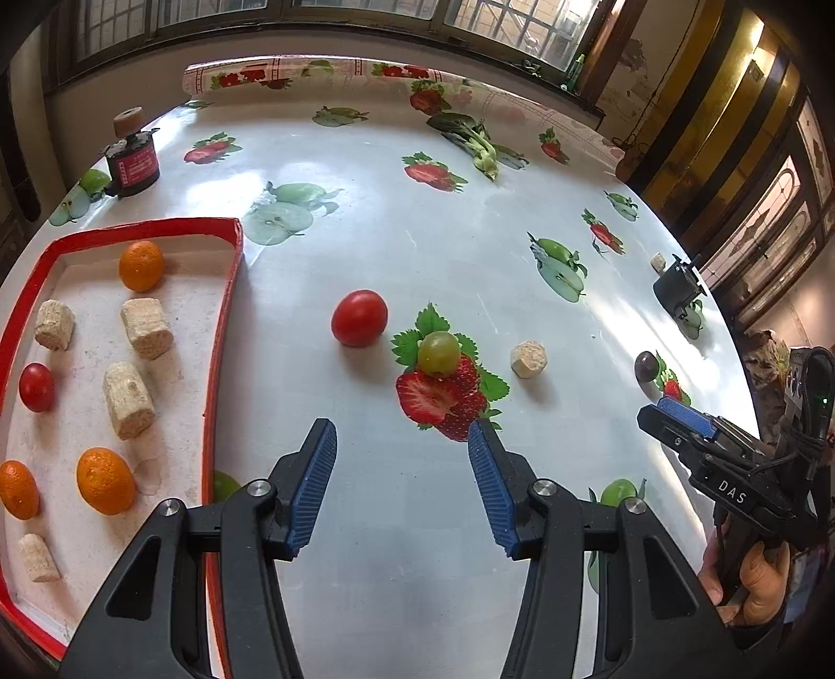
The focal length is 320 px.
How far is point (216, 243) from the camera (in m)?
0.200
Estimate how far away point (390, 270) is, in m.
0.234
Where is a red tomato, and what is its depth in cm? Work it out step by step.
Pixel: (360, 317)
Edge pixels: (338, 340), (381, 297)
Span in pixels = sqrt((381 - 338)^2 + (340 - 297)^2) = 61 px
Real span ≈ 3.5 cm
Depth = focal length * real span / span in pixels = 320 * 3.5 / 61 = 18.4 cm
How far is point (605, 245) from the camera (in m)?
0.362
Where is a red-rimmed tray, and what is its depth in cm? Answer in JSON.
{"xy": [187, 371], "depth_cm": 15.8}
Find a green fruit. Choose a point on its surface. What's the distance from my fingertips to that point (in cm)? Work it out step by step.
Where the fingertips would meet: at (400, 426), depth ≈ 13.1 cm
Green fruit: at (439, 352), depth ≈ 18.2 cm
Ahead = object depth - fingertip depth = 18.2 - 13.1 = 5.1 cm
Right of the fingertips ≈ 2.2 cm
Down from the fingertips ≈ -2.9 cm
Distance = sqrt(ahead^2 + right^2 + down^2) = sqrt(5.1^2 + 2.2^2 + (-2.9)^2) = 6.3 cm
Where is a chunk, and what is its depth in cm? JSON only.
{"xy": [143, 317], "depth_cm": 13.9}
